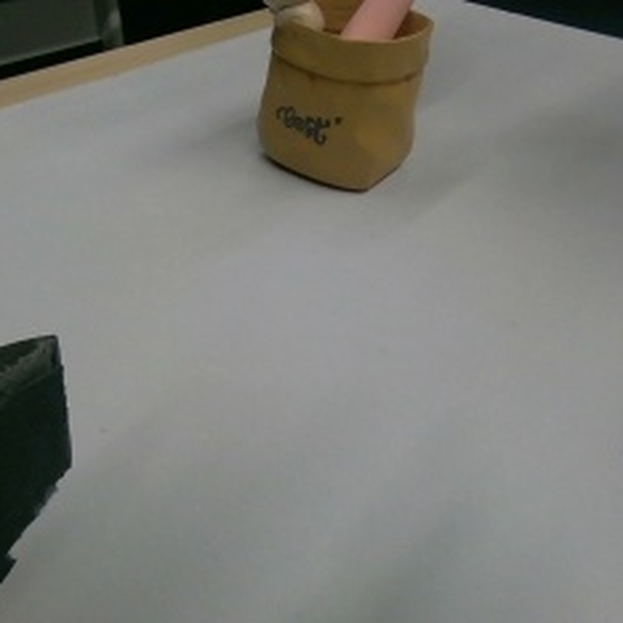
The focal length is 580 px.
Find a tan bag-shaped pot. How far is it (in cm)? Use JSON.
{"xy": [344, 86], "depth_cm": 26.8}
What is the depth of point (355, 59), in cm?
26.0
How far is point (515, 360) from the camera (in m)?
0.22
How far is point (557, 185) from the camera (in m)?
0.33
